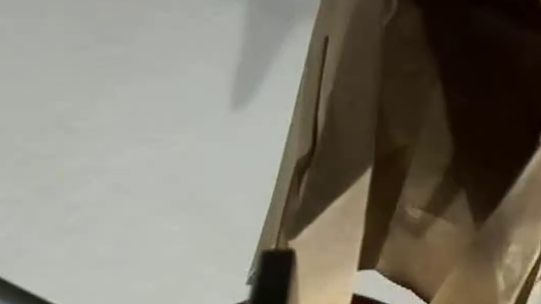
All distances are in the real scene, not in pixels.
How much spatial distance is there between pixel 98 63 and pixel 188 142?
0.085 meters

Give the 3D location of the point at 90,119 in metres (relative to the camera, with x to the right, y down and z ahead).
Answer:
(-0.117, -0.021, 0.518)

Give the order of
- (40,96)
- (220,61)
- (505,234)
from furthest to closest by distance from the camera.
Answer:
(220,61)
(40,96)
(505,234)

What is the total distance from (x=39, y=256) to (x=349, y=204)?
1.145 feet

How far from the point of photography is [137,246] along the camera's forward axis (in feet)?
1.730

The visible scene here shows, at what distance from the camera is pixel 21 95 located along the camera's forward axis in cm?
49.0

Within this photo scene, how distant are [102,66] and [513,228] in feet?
1.319

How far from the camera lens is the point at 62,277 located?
48.9cm

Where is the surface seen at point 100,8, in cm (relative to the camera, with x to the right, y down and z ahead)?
(-11.2, -9.6, 53.7)

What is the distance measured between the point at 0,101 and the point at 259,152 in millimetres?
204

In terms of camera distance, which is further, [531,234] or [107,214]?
[107,214]

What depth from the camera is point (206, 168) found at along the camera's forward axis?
0.578 m

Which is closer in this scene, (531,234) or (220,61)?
(531,234)

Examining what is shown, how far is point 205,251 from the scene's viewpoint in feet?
1.855

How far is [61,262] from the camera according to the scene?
0.490 meters

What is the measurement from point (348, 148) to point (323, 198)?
0.043 ft

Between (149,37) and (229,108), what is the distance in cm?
8.1

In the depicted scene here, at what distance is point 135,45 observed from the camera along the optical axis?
55.2cm

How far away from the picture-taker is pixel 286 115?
0.642 meters

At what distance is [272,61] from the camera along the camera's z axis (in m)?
0.641

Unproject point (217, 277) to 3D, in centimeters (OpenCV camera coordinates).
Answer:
(-3.9, 9.5, 56.9)

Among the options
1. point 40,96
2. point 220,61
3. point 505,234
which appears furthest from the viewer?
point 220,61

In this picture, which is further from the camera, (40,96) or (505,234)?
(40,96)
